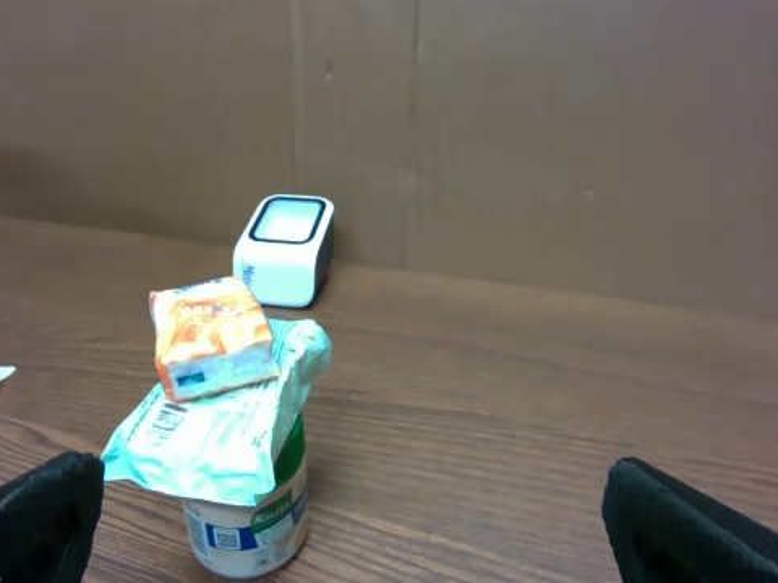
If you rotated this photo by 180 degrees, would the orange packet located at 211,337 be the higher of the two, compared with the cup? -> No
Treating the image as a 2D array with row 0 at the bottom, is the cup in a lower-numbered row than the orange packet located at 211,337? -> Yes
